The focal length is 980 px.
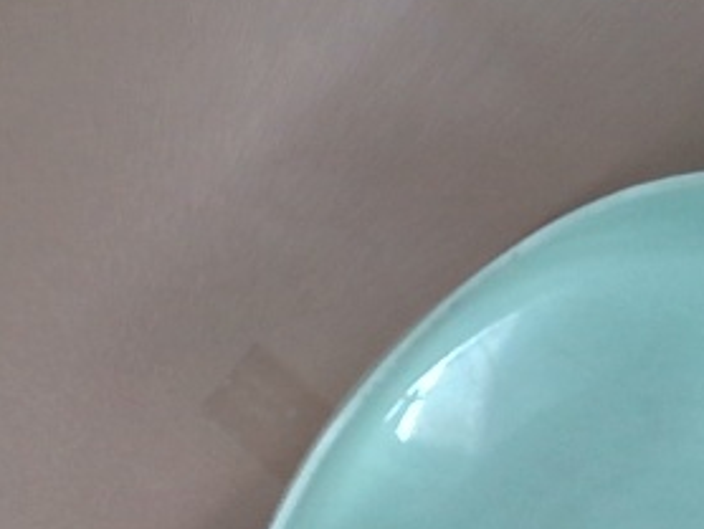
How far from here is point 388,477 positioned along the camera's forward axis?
0.532 feet

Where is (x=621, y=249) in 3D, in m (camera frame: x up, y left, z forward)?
(0.002, -0.045, 0.168)

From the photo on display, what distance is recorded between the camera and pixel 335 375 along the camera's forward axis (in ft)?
0.752

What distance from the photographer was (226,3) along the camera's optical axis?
0.714ft

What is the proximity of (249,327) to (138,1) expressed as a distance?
0.251 ft

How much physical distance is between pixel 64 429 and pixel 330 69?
109 millimetres

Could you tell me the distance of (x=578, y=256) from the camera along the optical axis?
0.165m

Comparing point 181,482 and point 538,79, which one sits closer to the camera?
point 538,79

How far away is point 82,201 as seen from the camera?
22.9 cm

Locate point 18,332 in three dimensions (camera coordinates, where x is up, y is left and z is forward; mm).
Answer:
(-17, 82, 237)

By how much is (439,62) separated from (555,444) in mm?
86

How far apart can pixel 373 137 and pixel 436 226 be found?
0.024 meters

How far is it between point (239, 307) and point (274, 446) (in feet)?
0.115

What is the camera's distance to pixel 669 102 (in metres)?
0.211

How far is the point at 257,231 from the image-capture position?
0.226 metres

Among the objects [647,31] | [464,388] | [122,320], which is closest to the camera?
[464,388]

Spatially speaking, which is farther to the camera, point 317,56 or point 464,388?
point 317,56

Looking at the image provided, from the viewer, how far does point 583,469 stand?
17.8cm

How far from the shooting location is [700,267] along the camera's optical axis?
6.88 inches

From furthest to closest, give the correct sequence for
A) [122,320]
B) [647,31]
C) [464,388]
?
1. [122,320]
2. [647,31]
3. [464,388]

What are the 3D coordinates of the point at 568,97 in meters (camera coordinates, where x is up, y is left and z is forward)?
(0.034, -0.045, 0.213)

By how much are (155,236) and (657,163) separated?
0.365 ft

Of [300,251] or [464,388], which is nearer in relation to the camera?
[464,388]
